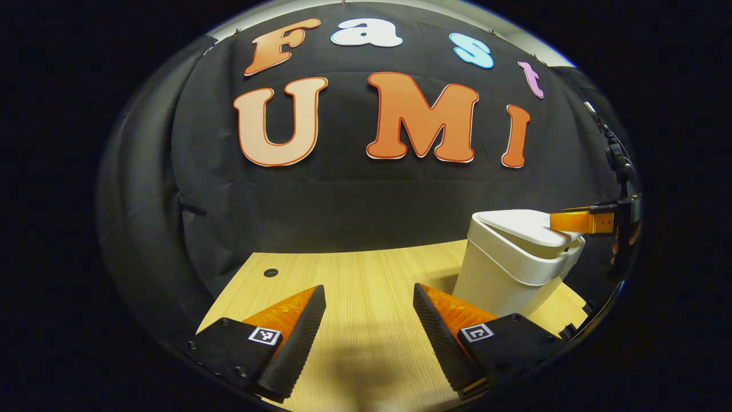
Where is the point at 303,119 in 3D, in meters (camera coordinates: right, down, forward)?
(-0.167, -0.274, 0.414)

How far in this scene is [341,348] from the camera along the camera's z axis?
29.1 cm

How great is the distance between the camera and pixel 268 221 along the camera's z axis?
55.0 cm

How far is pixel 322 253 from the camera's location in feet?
2.110

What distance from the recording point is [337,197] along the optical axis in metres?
0.537

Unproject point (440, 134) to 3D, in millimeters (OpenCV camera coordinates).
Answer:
(226, -259, 477)

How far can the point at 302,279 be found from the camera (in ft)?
1.706

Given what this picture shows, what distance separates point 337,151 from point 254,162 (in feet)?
0.820

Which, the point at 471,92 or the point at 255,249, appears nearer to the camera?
the point at 471,92

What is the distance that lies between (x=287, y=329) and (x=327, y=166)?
469mm

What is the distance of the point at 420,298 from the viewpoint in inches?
4.77

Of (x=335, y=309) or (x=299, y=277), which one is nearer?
(x=335, y=309)

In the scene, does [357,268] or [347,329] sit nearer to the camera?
[347,329]

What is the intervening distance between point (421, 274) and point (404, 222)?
20.4 cm

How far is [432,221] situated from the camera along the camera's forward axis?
2.009 feet

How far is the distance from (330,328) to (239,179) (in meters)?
0.543

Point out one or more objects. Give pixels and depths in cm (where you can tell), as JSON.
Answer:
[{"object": "white plastic desktop bin", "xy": [518, 269]}, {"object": "pale wooden desk", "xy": [354, 286], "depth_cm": 50.1}]

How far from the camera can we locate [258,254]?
0.616m
